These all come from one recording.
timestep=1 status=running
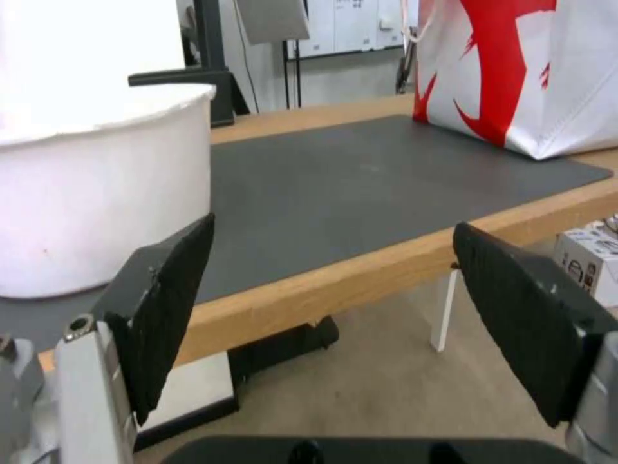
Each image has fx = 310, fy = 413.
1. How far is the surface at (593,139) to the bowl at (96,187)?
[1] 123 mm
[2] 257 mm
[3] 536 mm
[3] 536 mm
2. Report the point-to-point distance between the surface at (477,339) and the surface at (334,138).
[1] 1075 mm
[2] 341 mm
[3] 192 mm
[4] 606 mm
[1] 1075 mm
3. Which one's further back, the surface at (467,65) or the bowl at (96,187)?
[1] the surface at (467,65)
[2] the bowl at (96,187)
[1] the surface at (467,65)
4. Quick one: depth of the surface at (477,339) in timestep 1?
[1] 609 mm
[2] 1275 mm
[2] 1275 mm
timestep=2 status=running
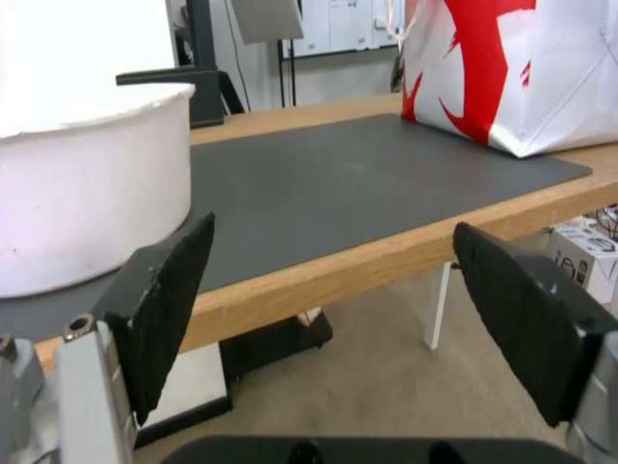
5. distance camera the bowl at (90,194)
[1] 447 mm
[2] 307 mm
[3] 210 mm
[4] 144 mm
[3] 210 mm
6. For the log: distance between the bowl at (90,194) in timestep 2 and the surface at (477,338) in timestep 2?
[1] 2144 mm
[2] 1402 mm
[2] 1402 mm
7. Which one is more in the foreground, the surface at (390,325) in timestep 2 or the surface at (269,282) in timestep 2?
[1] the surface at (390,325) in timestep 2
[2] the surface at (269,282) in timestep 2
[2] the surface at (269,282) in timestep 2
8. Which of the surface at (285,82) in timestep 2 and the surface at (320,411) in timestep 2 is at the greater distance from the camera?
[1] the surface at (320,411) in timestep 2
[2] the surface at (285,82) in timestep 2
[2] the surface at (285,82) in timestep 2
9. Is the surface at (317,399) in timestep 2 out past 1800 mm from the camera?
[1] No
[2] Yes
[1] No
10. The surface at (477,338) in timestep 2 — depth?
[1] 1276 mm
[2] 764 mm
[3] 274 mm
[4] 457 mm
[1] 1276 mm
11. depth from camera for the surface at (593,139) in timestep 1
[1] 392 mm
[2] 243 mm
[1] 392 mm
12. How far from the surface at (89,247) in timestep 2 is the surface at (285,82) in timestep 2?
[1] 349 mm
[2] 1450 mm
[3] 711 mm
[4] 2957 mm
[4] 2957 mm
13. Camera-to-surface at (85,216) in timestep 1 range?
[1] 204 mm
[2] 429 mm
[1] 204 mm
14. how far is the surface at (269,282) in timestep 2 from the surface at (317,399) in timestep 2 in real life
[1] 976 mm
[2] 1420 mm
[1] 976 mm
